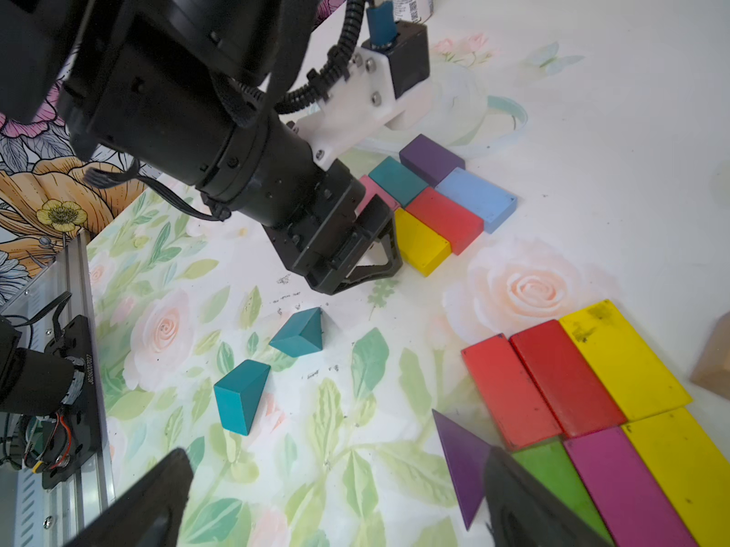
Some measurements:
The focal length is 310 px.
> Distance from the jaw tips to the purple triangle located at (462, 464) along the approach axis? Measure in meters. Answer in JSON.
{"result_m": 0.048}
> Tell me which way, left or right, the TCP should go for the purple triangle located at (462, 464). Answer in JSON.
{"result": "right"}
